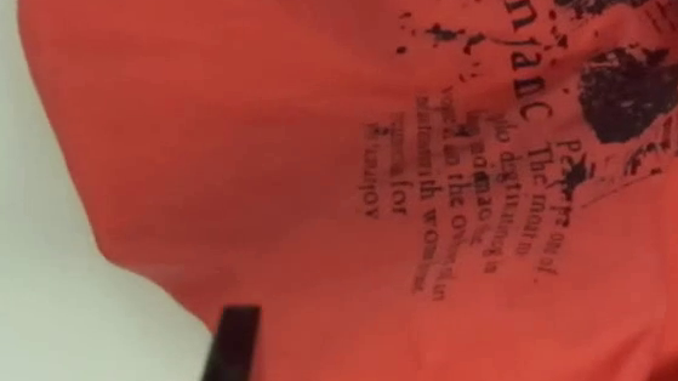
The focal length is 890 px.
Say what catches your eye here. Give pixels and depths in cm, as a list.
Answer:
- sweatshirt [272, 92]: 31.5 cm

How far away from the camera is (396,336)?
0.306 m

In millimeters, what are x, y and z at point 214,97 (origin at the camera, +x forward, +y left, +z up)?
(313, 44, 32)

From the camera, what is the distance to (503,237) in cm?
28.9

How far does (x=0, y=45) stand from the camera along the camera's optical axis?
335 mm

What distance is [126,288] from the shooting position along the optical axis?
33.6 cm

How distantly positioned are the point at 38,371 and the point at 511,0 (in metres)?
0.223

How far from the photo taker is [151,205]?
0.960ft

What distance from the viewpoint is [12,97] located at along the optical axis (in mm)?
335

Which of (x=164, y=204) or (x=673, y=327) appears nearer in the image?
(x=164, y=204)

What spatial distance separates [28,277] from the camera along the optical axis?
13.28 inches

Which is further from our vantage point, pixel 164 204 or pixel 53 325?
pixel 53 325

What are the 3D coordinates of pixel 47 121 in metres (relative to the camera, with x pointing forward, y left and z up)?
(0.335, 0.110, 0.026)

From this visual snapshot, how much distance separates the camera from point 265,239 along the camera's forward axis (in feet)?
0.900

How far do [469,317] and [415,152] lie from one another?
6.5 cm

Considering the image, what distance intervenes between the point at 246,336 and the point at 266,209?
0.143 metres

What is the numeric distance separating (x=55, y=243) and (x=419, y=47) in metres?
0.155

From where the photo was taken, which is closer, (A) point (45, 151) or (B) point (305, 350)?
(B) point (305, 350)
